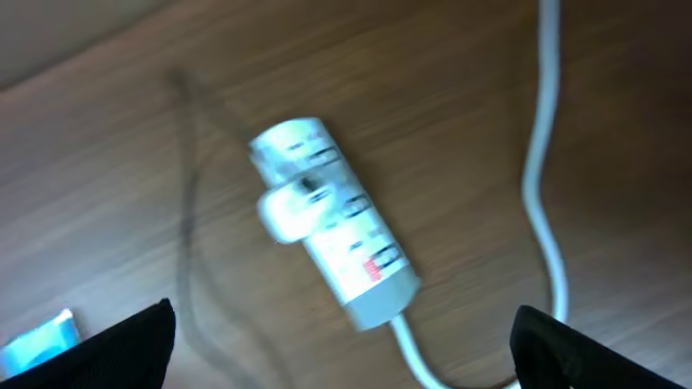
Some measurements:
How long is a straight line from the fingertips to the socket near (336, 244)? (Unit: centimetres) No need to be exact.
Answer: The gap is 22 cm.
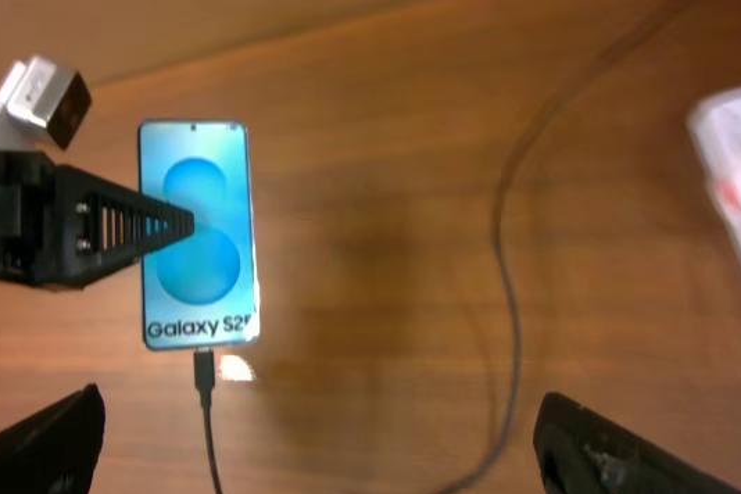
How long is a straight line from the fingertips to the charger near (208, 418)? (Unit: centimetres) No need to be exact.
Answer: The gap is 34 cm.
